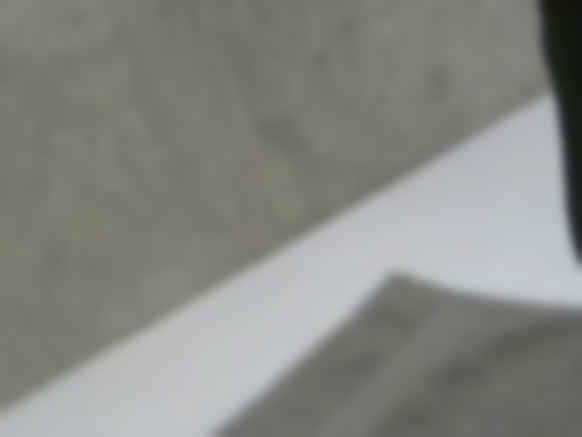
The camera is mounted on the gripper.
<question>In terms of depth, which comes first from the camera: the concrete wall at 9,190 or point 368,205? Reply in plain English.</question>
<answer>That would be the concrete wall at 9,190.</answer>
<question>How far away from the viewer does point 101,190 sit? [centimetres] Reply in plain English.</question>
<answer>Point 101,190 sits about 69.9 cm away.</answer>
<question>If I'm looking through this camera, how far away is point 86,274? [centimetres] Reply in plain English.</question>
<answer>Looks like 71.2 cm.</answer>
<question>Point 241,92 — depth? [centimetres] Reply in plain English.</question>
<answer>It's roughly 73.5 cm from the lens.</answer>
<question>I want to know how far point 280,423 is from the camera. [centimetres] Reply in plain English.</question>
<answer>Close to 54.0 cm.</answer>
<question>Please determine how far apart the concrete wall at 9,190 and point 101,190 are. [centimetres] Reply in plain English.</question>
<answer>7.8 cm or so.</answer>
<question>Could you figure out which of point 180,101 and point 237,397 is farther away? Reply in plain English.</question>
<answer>I'd go with point 180,101.</answer>
